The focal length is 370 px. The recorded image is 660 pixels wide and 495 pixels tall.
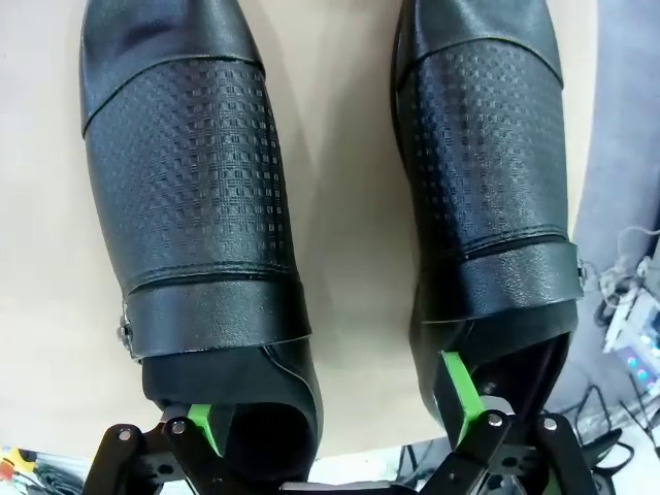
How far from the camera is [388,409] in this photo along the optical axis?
29.4 cm

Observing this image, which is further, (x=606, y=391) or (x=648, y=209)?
(x=606, y=391)

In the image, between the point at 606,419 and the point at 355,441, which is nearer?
the point at 355,441

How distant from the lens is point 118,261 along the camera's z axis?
13.1 centimetres

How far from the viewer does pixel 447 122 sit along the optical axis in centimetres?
13.2

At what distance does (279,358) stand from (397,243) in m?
0.11

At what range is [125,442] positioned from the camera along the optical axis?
8.5 centimetres

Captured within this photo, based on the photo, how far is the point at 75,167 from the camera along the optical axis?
0.532 ft

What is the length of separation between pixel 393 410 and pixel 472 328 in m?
0.19

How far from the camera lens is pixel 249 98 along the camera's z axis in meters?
0.12

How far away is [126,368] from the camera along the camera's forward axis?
239mm

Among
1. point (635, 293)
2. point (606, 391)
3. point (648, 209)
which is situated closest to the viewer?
point (648, 209)

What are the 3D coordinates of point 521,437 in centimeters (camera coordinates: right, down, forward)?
(5.4, 5.2, 8.8)

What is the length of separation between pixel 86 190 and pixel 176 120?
0.311 feet

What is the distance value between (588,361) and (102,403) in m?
2.46

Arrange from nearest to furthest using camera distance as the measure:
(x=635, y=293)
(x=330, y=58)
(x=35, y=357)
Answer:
(x=330, y=58) < (x=35, y=357) < (x=635, y=293)

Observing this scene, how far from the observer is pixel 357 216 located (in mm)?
198

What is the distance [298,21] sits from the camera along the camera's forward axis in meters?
0.14

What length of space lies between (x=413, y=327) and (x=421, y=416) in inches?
4.74

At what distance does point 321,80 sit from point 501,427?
0.507 ft

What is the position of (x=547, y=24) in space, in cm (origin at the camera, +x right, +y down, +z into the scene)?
(9.9, -10.5, 12.7)

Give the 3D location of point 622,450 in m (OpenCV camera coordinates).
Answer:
(2.025, 1.350, 1.755)

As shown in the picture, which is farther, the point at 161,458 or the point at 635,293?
the point at 635,293
